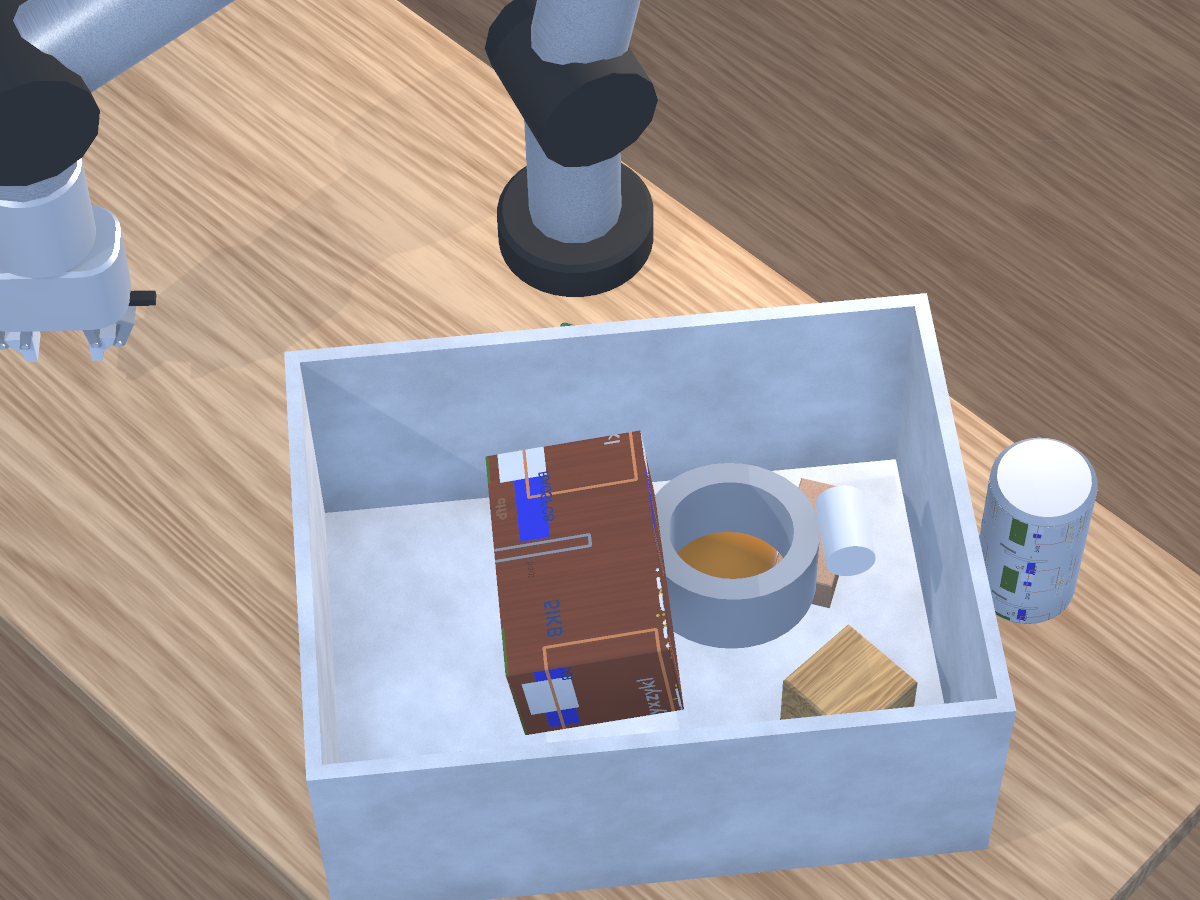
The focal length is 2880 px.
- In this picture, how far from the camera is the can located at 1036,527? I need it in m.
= 1.76
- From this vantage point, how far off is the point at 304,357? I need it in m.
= 1.77
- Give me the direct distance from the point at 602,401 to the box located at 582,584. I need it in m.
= 0.22
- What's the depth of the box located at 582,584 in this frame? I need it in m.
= 1.65
